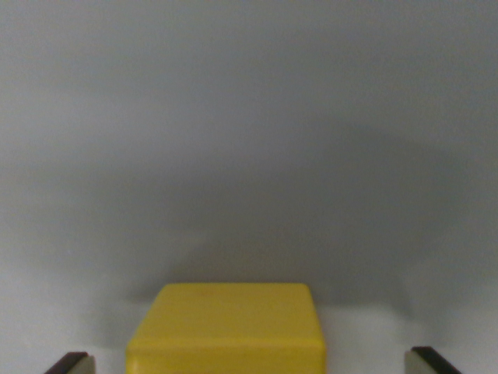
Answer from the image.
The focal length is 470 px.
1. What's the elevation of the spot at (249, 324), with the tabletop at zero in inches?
1.2 inches
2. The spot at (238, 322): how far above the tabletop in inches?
1.2 inches
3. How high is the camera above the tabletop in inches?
5.6 inches
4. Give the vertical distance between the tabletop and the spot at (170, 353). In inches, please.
1.6 inches
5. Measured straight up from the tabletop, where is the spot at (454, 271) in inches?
0.0 inches
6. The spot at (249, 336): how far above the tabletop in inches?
1.5 inches
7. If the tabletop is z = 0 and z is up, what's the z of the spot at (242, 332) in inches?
1.4 inches
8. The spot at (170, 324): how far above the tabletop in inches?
1.2 inches
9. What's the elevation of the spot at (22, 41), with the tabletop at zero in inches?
0.0 inches
